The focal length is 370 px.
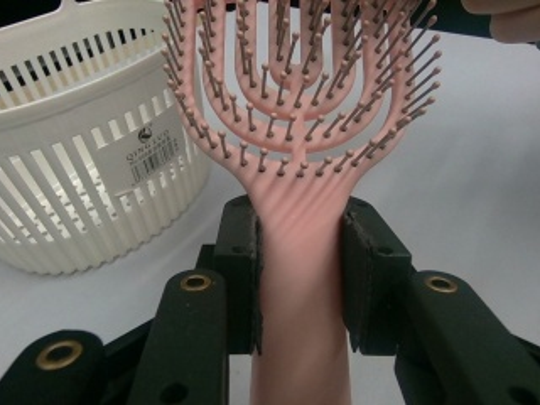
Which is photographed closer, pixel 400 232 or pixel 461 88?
pixel 400 232

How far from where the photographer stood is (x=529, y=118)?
11.89 inches

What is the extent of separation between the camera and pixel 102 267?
0.208 meters

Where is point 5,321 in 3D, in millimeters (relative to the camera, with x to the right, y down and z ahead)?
(-136, 61, 184)

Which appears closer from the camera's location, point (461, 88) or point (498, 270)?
point (498, 270)

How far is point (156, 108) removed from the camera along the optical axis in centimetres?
17.4

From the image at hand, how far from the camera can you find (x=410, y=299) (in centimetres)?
7.0

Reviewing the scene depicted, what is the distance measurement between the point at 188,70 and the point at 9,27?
0.186 meters

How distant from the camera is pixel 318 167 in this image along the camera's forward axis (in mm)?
88

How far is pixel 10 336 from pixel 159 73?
5.85 inches

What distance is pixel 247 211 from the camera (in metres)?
0.095

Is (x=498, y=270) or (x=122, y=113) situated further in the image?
(x=498, y=270)

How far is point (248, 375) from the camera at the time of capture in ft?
0.536

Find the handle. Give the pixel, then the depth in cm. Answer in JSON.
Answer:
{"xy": [299, 279], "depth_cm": 8.9}

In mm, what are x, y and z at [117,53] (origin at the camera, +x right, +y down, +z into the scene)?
(-108, -106, 257)

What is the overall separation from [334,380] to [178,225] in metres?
0.162

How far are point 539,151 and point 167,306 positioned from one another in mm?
305

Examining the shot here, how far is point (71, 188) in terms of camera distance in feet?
0.534
